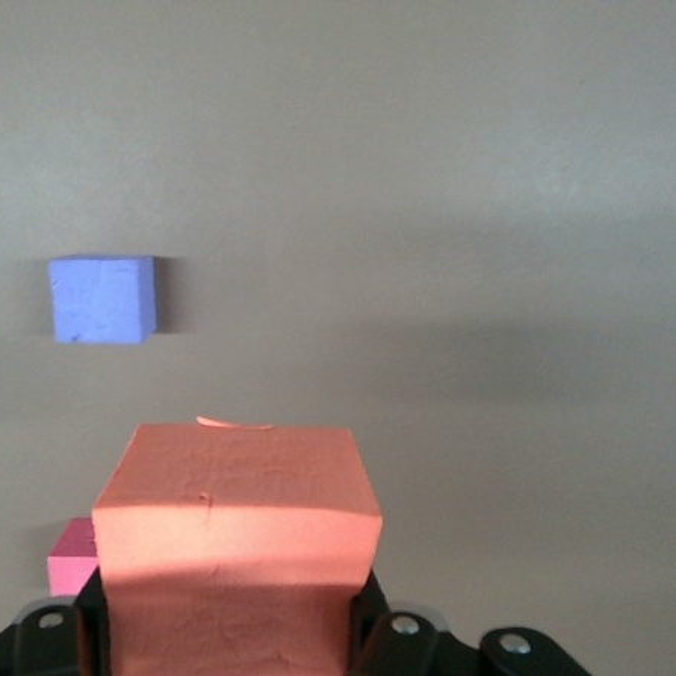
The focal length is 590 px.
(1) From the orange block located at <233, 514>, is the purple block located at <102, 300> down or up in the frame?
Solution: up
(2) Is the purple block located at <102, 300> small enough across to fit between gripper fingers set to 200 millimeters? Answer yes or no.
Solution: yes
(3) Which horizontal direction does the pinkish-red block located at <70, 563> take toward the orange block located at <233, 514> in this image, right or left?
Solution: right
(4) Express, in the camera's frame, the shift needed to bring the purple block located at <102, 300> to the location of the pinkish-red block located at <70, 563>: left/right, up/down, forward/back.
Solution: 41 millimeters to the left, 201 millimeters down, 53 millimeters forward
